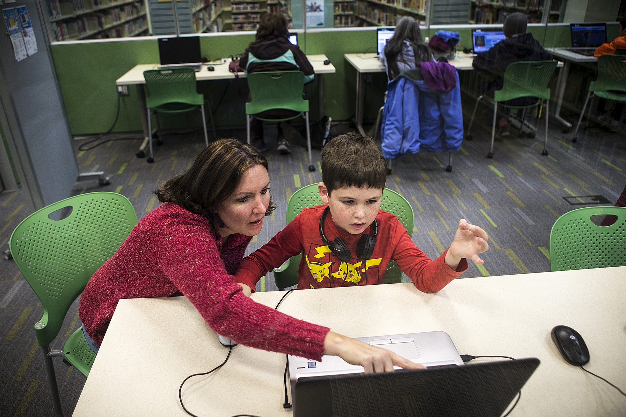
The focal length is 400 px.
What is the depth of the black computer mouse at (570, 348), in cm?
86.8
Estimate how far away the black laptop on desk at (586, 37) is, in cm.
270.1
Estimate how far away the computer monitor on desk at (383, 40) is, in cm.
388.7
